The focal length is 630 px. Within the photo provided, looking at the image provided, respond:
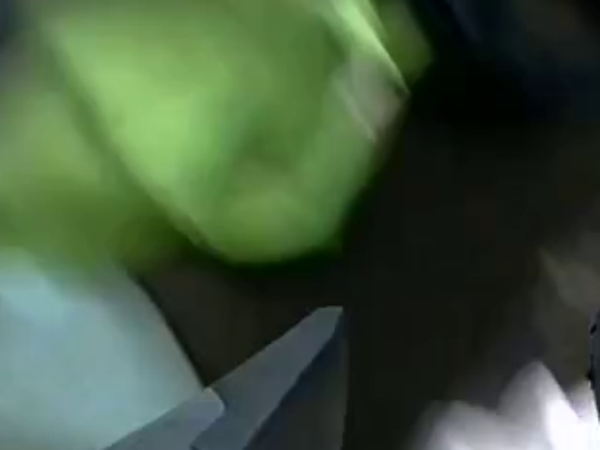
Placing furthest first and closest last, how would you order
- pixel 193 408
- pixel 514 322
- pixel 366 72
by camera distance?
pixel 514 322
pixel 366 72
pixel 193 408

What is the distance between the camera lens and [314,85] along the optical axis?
250mm

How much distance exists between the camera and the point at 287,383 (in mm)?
75

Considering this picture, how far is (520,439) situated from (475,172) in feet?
0.41

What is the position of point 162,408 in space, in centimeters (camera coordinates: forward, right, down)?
(24.9, -5.0, 7.0)

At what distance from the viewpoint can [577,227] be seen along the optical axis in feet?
0.94

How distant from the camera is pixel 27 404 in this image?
24.3cm

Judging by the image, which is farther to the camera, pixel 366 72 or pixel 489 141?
pixel 489 141

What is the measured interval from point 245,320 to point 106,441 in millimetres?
71

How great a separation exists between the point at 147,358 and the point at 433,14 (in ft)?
0.60

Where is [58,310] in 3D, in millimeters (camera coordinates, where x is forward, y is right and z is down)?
(258, -90, 33)

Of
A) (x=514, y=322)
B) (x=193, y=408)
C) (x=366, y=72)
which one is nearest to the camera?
(x=193, y=408)

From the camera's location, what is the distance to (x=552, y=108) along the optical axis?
0.958 feet

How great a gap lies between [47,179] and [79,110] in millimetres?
29

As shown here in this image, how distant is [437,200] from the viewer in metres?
0.29

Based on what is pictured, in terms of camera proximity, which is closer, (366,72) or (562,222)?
(366,72)

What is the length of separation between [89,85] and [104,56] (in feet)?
0.04

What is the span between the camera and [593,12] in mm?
306

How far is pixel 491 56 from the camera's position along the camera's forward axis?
257 mm

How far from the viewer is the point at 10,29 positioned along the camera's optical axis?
30.8 centimetres

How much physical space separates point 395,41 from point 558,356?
160 mm

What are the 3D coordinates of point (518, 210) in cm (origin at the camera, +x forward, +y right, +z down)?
(29.0, 10.6, -0.7)

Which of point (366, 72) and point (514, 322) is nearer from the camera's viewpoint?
point (366, 72)
